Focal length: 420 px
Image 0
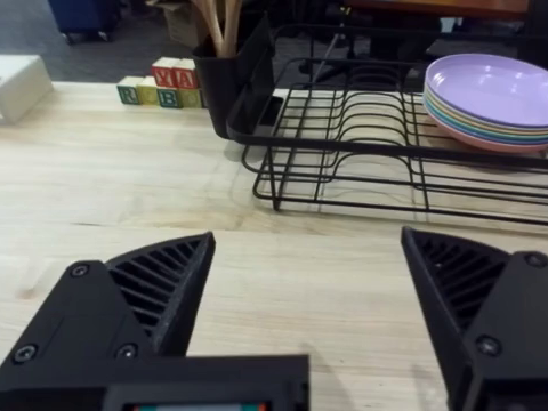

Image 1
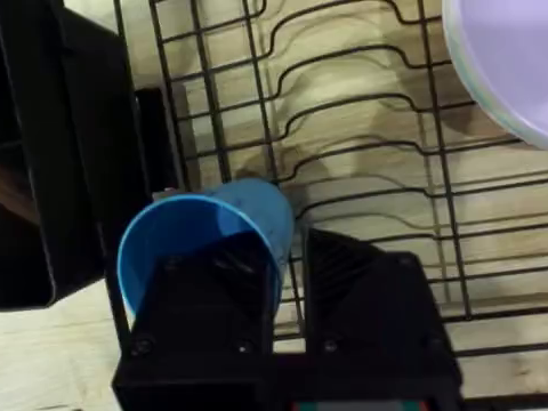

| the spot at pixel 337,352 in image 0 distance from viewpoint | 31 centimetres |
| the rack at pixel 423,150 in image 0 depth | 34 centimetres |
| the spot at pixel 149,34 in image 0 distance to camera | 348 centimetres |
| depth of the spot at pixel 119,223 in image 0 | 43 centimetres |
